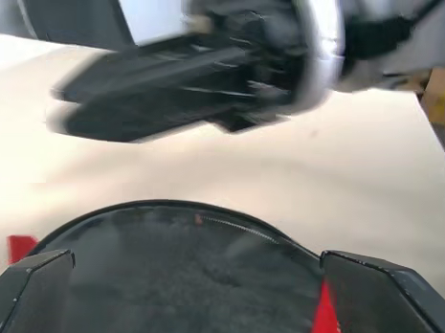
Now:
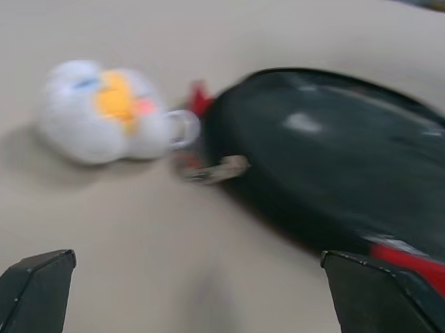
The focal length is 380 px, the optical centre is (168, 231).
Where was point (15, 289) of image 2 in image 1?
on the gripper
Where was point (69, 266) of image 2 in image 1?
on the gripper
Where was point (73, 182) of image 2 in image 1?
out of view
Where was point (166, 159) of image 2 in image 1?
hidden
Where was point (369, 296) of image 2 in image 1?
on the gripper
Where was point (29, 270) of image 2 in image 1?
on the gripper
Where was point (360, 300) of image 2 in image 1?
on the gripper
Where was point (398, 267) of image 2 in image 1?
on the gripper
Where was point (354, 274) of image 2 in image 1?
on the gripper
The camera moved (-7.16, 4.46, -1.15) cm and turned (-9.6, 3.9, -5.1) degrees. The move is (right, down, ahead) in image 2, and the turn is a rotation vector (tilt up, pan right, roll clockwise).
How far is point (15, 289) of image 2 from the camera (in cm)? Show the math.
In image 1: it moves with the camera, so can't triangulate
Depth by eye ~ 7.1 cm
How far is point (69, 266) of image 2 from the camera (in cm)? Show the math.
In image 1: it moves with the camera, so can't triangulate
Depth by eye ~ 9.8 cm
